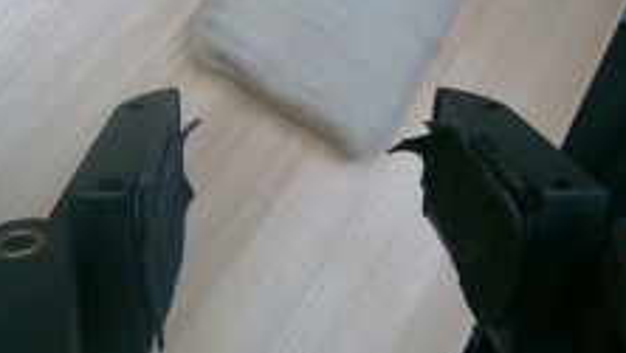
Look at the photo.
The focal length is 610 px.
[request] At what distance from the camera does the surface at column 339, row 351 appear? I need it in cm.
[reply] 20
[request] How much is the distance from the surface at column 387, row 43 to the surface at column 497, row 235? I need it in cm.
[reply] 15
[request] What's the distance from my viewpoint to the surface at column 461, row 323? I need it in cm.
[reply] 22
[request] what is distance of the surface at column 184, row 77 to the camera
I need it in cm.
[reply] 21
